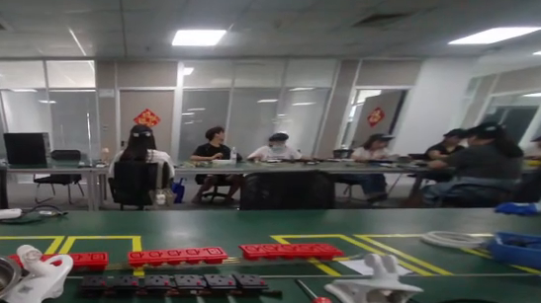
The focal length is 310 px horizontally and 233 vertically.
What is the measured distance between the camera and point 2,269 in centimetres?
35.1

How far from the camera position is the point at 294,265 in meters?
0.715

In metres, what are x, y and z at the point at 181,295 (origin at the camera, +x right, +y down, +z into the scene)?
(-0.114, 0.295, 0.437)

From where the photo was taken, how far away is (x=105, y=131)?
193.51 inches

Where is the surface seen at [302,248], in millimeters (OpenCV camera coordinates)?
(78, 259, 679)

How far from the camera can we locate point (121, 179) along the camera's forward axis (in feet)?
7.901

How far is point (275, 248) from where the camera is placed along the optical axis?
0.645 metres

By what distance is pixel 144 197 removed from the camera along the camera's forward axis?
251.1cm

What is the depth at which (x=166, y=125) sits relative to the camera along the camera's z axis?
5.555m

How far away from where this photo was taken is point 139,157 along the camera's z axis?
2.319 m

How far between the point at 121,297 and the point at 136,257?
0.124 meters

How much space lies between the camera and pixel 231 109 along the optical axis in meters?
6.174

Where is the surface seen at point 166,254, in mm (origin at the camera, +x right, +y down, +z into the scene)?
(-170, 246, 539)
